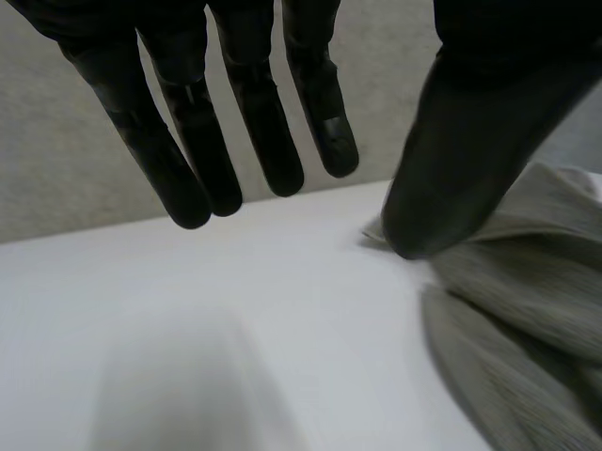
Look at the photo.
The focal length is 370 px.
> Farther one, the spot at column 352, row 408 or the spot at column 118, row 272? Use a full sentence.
Seen from the camera, of the spot at column 352, row 408 and the spot at column 118, row 272 the further one is the spot at column 118, row 272.
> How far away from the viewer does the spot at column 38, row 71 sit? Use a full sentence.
From where the picture was taken, the spot at column 38, row 71 is about 20.7 in away.
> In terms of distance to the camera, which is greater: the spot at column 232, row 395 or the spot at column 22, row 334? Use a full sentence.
Comparing the spot at column 22, row 334 and the spot at column 232, row 395, the more distant object is the spot at column 22, row 334.
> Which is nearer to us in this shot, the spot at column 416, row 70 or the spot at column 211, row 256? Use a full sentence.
When the spot at column 416, row 70 and the spot at column 211, row 256 are compared by distance to the camera, the closer is the spot at column 211, row 256.
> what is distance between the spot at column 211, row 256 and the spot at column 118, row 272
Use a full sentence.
The spot at column 118, row 272 lies at a distance from the spot at column 211, row 256 of about 4.6 in.
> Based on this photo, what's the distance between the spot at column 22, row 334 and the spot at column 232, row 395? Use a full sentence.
The Euclidean distance from the spot at column 22, row 334 to the spot at column 232, row 395 measures 9.3 in.
